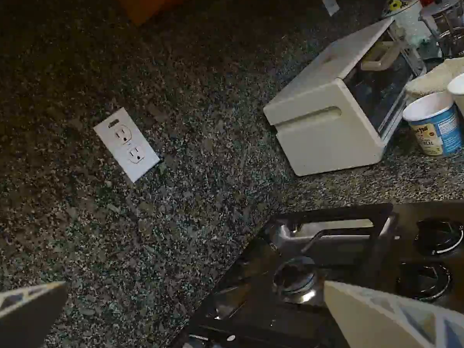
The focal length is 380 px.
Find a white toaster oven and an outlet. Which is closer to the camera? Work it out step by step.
White toaster oven: at (337, 116), depth ~ 70.0 cm
Outlet: at (120, 135), depth ~ 63.1 cm
Comparison: 63.1 < 70.0
Closer: outlet
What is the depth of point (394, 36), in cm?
78.3
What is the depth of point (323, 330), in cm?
44.1
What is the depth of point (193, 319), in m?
0.594
